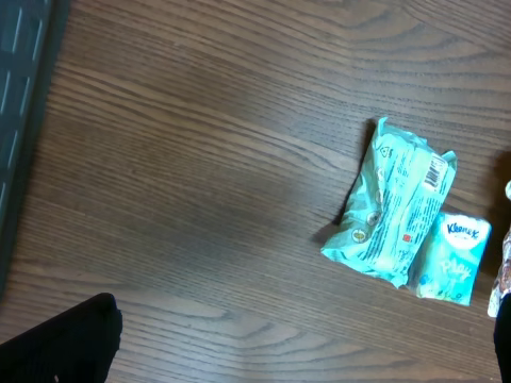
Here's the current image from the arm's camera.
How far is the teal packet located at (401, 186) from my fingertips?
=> Close to 20 centimetres.
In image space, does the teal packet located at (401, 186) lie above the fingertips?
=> Yes.
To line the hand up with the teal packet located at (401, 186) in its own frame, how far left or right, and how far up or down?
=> Go 9 centimetres right and 4 centimetres down.
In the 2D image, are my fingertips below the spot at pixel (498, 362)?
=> No.
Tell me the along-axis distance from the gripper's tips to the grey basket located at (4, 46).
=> 14 centimetres ahead.
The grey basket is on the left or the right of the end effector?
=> My answer: left.
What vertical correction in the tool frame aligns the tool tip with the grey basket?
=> Around 6 centimetres up, I think.
